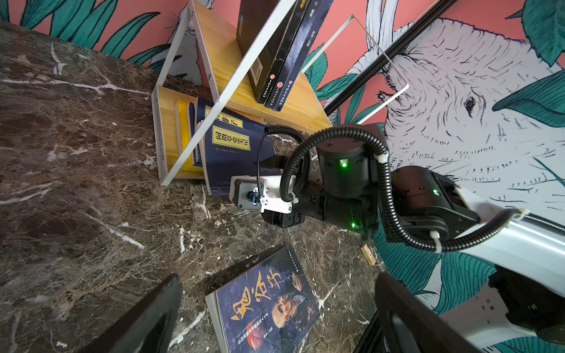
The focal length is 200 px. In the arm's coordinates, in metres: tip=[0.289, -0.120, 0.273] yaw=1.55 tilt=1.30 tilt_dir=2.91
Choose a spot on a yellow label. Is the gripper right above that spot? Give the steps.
Yellow label: pixel (231, 139)
Going straight down, the gripper lands at: (143, 340)
Offset right in the picture ≈ 0.021 m
Offset up in the picture ≈ 0.290 m
Picture right, in the arm's axes = (cos(yaw), sin(yaw)) = (cos(1.55), sin(1.55)) = (0.021, 1.000)
Picture up, in the arm's axes = (-sin(yaw), cos(yaw)) = (-1.000, 0.021)
Move = offset right · picture right + offset up · picture up = 0.021 · (0.021, 1.000) + 0.290 · (-1.000, 0.021) = (-0.290, 0.027) m
Goal = tip + move = (0.289, -0.120) + (-0.290, 0.027) = (-0.001, -0.093) m
Distance to move = √((-0.290)² + 0.027²) = 0.291 m
Lined up (within 0.02 m)? 0.291 ≥ 0.02, so no
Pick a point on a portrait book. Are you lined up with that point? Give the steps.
Portrait book: pixel (265, 308)
Going straight down, the gripper lands at: (143, 340)
Offset right in the picture ≈ 0.172 m
Offset up in the picture ≈ 0.048 m
Picture right, in the arm's axes = (cos(yaw), sin(yaw)) = (cos(1.55), sin(1.55)) = (0.021, 1.000)
Picture up, in the arm's axes = (-sin(yaw), cos(yaw)) = (-1.000, 0.021)
Move = offset right · picture right + offset up · picture up = 0.172 · (0.021, 1.000) + 0.048 · (-1.000, 0.021) = (-0.044, 0.173) m
Goal = tip + move = (0.289, -0.120) + (-0.044, 0.173) = (0.245, 0.053) m
Distance to move = √((-0.044)² + 0.173²) = 0.179 m
Lined up (within 0.02 m)? 0.179 ≥ 0.02, so no
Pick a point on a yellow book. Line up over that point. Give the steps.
Yellow book: pixel (183, 131)
Going straight down, the gripper lands at: (143, 340)
Offset right in the picture ≈ -0.062 m (as if seen from straight overhead; perspective puts the point's pixel right of the landing spot)
Offset up in the picture ≈ 0.277 m
Picture right, in the arm's axes = (cos(yaw), sin(yaw)) = (cos(1.55), sin(1.55)) = (0.021, 1.000)
Picture up, in the arm's axes = (-sin(yaw), cos(yaw)) = (-1.000, 0.021)
Move = offset right · picture right + offset up · picture up = -0.062 · (0.021, 1.000) + 0.277 · (-1.000, 0.021) = (-0.278, -0.056) m
Goal = tip + move = (0.289, -0.120) + (-0.278, -0.056) = (0.011, -0.176) m
Distance to move = √((-0.278)² + (-0.056)²) = 0.284 m
Already lined up (within 0.02 m)? 0.284 ≥ 0.02, so no
